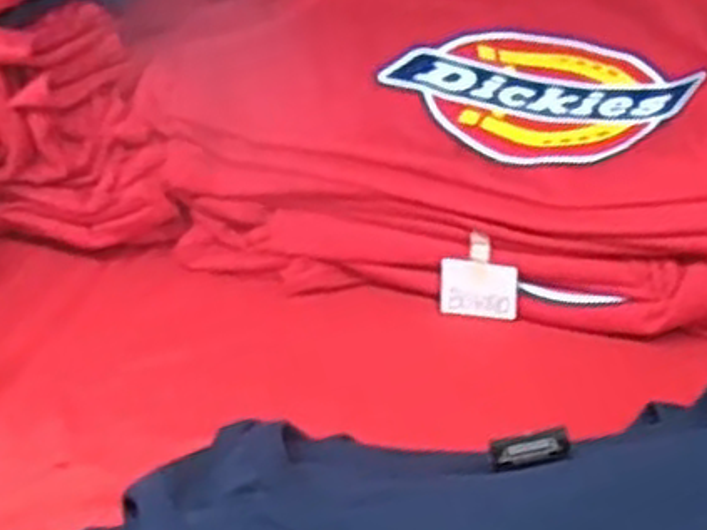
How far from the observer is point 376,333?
2.564 feet

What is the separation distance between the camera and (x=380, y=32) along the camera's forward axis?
855 mm

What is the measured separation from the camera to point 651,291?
0.753m

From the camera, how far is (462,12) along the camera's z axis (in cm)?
87.2

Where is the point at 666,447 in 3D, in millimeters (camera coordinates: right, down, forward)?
(162, 95, 575)

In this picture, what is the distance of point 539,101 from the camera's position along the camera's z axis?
0.832 meters

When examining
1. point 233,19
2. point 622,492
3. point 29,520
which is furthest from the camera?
point 233,19

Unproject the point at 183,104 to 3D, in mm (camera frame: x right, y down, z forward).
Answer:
(-120, -115, 833)

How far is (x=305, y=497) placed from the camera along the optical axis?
559mm

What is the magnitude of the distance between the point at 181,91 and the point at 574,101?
287 mm

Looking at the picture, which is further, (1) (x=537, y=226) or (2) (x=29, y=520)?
(1) (x=537, y=226)

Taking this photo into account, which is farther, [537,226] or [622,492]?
[537,226]

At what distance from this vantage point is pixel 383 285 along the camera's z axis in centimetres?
81.5

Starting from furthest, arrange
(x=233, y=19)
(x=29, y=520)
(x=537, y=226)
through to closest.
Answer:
(x=233, y=19) > (x=537, y=226) > (x=29, y=520)

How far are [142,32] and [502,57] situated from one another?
0.895 feet

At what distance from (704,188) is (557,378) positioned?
0.166 m

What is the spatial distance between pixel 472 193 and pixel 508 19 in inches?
6.43

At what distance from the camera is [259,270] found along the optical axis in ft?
2.745

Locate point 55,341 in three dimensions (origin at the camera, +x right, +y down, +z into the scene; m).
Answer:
(-0.195, 0.051, 0.784)

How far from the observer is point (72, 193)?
2.846ft

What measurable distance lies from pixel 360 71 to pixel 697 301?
0.294 metres

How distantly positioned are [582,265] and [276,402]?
0.225 meters
